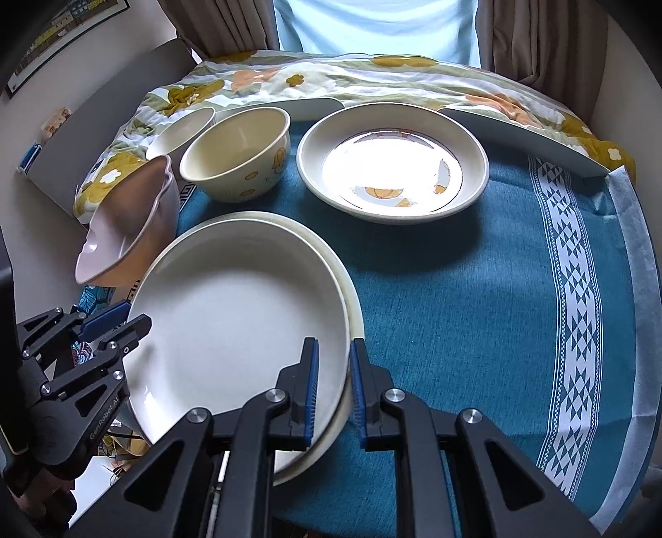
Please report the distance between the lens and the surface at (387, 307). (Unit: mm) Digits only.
178
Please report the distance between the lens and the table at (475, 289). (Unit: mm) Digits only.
170
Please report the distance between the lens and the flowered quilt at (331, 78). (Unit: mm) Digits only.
681
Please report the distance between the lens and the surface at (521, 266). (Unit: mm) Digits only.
171
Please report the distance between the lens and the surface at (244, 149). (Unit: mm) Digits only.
251
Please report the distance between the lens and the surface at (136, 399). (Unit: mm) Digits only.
128
